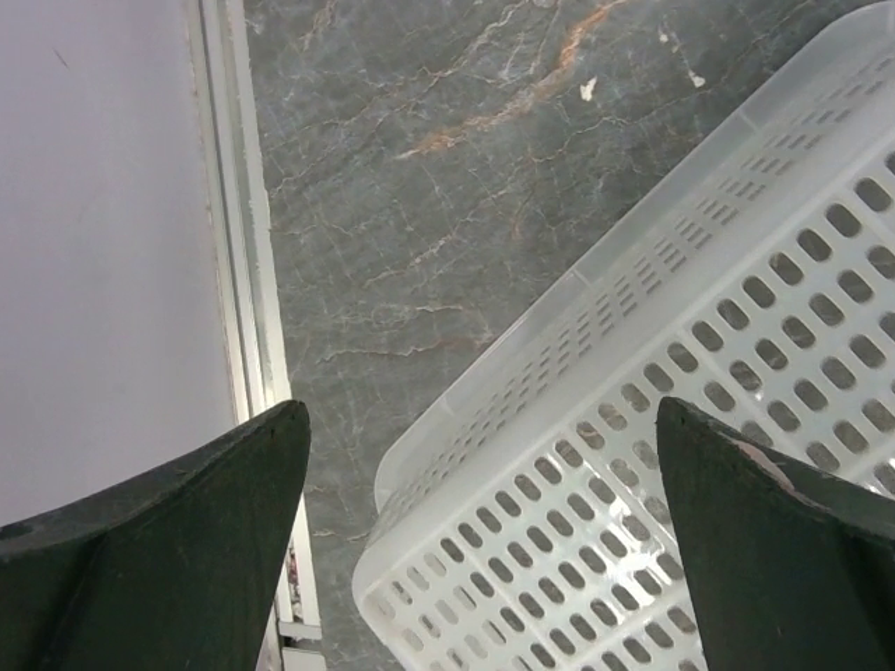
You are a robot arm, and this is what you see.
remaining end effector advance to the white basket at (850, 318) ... 29 mm
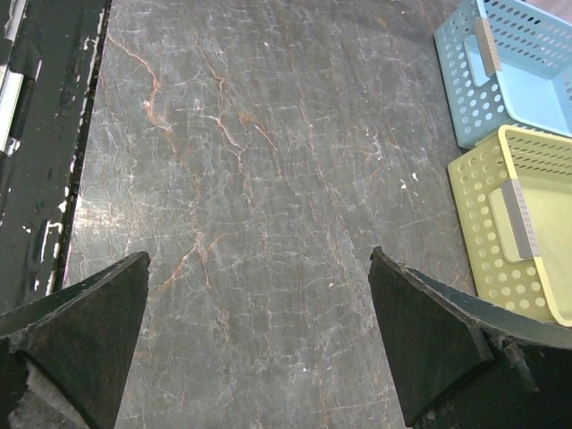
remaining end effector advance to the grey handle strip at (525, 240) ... 132 mm
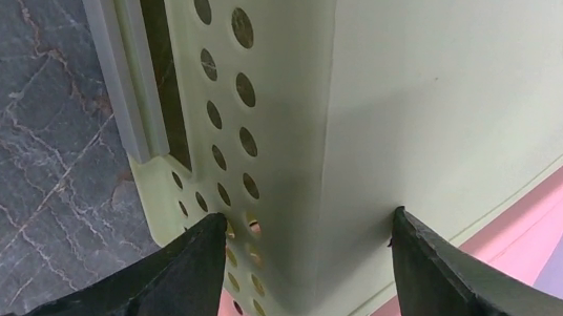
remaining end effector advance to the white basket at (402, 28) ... 7 mm
